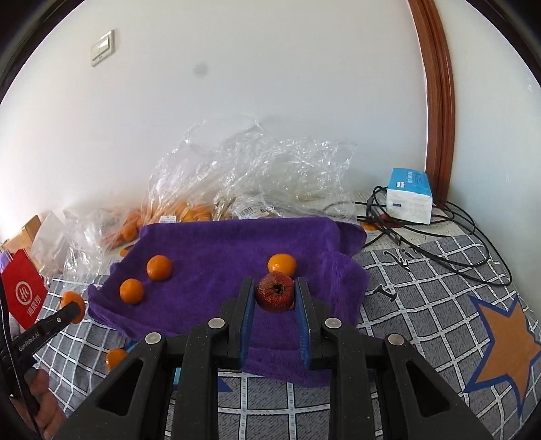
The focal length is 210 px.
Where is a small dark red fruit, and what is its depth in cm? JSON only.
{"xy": [275, 293], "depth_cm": 10.7}
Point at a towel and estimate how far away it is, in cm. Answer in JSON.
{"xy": [213, 256], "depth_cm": 31.2}
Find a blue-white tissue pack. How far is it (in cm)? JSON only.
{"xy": [408, 190], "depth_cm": 30.1}
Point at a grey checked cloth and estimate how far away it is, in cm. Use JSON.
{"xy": [432, 310], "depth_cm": 17.3}
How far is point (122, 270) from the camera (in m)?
0.268
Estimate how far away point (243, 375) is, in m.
0.162
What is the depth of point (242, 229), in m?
0.324
